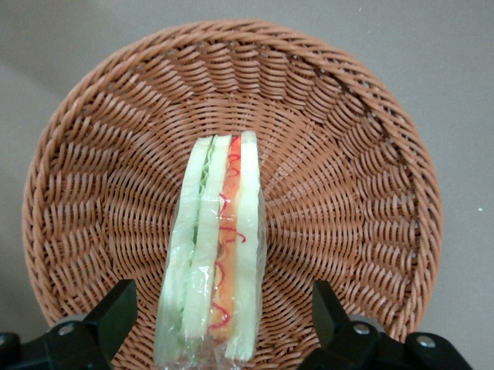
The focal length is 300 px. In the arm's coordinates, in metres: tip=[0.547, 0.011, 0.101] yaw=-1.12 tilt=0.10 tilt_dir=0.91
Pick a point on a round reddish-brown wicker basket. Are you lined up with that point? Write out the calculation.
Round reddish-brown wicker basket: at (350, 184)
Going straight down, the gripper lands at: (226, 284)
Offset right in the picture ~ 0.091 m
Offset up in the picture ~ 0.048 m
Picture right, in the arm's axes = (cos(yaw), sin(yaw)) = (cos(-1.12), sin(-1.12)) = (0.436, -0.900)
Picture up, in the arm's axes = (-sin(yaw), cos(yaw)) = (0.900, 0.436)
Move = offset right * picture right + offset up * picture up = 0.091 * (0.436, -0.900) + 0.048 * (0.900, 0.436) = (0.083, -0.061) m
Target = tip + move = (0.547, 0.011) + (0.083, -0.061) = (0.630, -0.050) m
Distance to move = sqrt(0.083**2 + (-0.061)**2) = 0.103 m
Lined up (within 0.02 m)? 0.103 >= 0.02, so no
